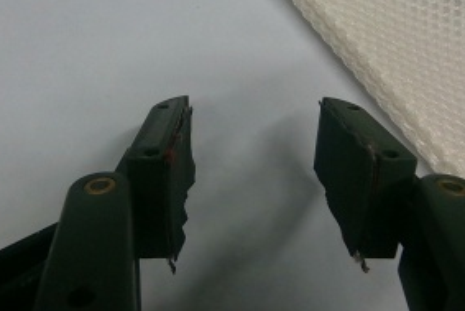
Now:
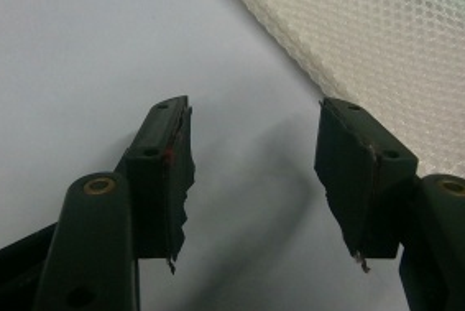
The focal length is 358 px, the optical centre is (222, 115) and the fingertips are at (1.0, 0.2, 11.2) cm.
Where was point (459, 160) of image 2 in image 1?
out of view
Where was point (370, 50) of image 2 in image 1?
[417, 52]
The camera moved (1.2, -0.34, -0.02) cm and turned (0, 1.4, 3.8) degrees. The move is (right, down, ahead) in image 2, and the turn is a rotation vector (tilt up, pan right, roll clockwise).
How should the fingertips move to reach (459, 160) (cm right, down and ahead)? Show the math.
Same point in image 1: out of view, so can't triangulate
Estimated depth ≈ 11.8 cm
Right of the camera = (x − centre x) × depth / focal length = (459 − 222) × 11.8 / 358 = 7.8 cm
Down from the camera = (y − centre y) × depth / focal length = (160 − 115) × 11.8 / 358 = 1.5 cm
From the fingertips = (right, down, depth) − fingertips = (7.8, 1.5, 11.8) − (1.0, 0.2, 11.2) = (6.8, 1.3, 0.6) cm
Between the fingers? no
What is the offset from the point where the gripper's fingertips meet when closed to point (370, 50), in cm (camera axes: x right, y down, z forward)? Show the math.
Same point in image 1: (417, 52)
Lens distortion: small
With the camera's turn undone = (417, 52) rotated by (0, -1.4, -3.8) degrees = (401, 40)
Disparity in x = 401 − 370 = 31 px
Pixels from centre = 401 − 222 = 179 px
Depth = (focal length × move right − pixels from centre × move ahead) / disparity = (358 × 1.2 − 179 × (-0.02)) / 31 = (429.6 − (-3.58)) / 31 = 433.18 / 31 = 14.0 cm
Right of the camera = (x − centre x) × depth / focal length = (370 − 222) × 14.0 / 358 = 5.8 cm
Down from the camera = (y − centre y) × depth / focal length = (50 − 115) × 14.0 / 358 = -2.5 cm
From the fingertips = (right, down, depth) − fingertips = (5.8, -2.5, 14.0) − (1.0, 0.2, 11.2) = (4.8, -2.7, 2.8) cm
Between the fingers? no
